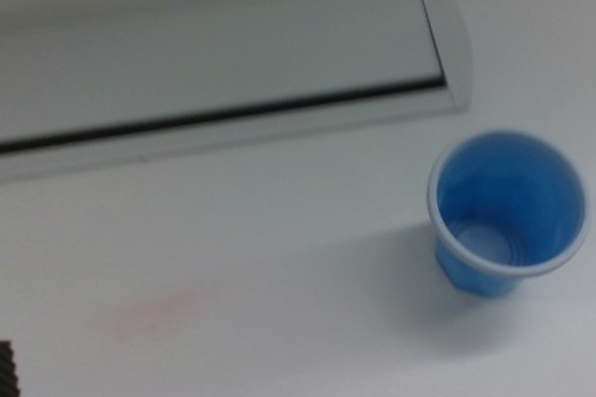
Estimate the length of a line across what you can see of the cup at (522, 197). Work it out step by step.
Physical size ≈ 7.1 cm
Endpoints: (435, 242), (576, 171)
Size in the image = √((576 - 435)² + (242 - 171)²) = 158 px
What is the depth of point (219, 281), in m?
0.394
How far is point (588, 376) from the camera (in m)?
0.362
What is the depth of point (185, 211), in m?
0.415
